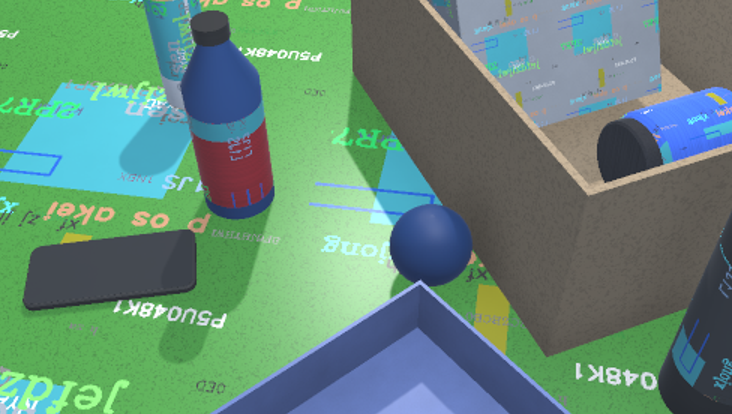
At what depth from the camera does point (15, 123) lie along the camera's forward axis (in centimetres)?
84.5

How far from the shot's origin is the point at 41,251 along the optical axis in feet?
2.31

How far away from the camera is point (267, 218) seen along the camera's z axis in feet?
2.43

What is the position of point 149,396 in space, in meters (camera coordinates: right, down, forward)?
(-0.165, 0.144, 0.605)

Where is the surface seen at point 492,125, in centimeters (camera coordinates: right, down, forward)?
(9.1, -5.8, 60.7)

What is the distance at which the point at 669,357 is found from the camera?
588mm

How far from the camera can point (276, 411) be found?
57.9 centimetres

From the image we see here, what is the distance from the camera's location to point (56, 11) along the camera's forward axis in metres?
1.00

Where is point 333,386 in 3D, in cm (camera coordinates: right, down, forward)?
(-2.4, 13.5, 60.7)

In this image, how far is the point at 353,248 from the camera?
711 mm

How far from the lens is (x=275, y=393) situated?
564 millimetres

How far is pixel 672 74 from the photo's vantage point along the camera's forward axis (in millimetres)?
873

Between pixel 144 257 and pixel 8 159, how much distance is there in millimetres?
219
